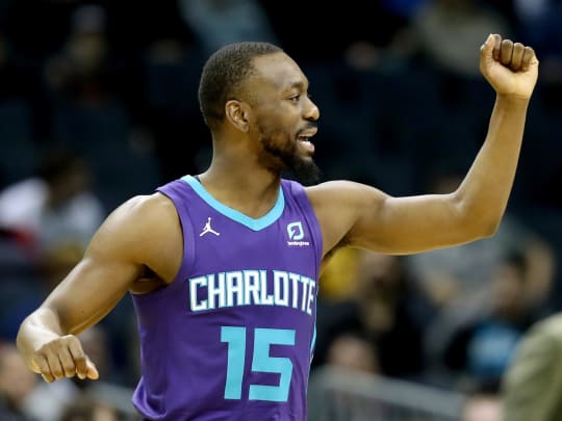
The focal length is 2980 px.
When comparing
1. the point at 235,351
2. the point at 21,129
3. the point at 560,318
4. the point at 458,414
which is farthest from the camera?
the point at 21,129

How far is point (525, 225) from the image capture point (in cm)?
2355

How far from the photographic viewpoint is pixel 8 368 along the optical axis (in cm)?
1581

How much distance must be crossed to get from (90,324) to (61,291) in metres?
0.19

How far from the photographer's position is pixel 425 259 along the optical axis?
21.5 meters

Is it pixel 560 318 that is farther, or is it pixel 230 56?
pixel 560 318

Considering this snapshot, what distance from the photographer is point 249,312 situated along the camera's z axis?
7945mm

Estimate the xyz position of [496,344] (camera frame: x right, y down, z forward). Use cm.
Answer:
(134, 84, 1858)

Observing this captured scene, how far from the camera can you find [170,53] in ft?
81.1

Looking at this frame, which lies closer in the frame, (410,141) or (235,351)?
(235,351)

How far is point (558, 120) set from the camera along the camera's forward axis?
26146 mm

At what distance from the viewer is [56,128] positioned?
72.5ft

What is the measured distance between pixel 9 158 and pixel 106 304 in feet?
43.6

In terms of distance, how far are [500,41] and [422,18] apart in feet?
59.6

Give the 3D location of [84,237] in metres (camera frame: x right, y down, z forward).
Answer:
(-1.30, 0.18, 19.73)

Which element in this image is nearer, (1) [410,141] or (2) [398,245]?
(2) [398,245]

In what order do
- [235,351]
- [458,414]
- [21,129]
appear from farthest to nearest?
[21,129] → [458,414] → [235,351]

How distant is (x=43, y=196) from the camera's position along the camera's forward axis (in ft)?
65.8

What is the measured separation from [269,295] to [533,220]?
1594cm

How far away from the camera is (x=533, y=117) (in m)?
25.8

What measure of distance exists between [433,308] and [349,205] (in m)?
11.8

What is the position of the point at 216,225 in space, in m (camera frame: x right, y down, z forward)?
(-0.17, 0.04, 8.08)

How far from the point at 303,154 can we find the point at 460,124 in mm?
17082
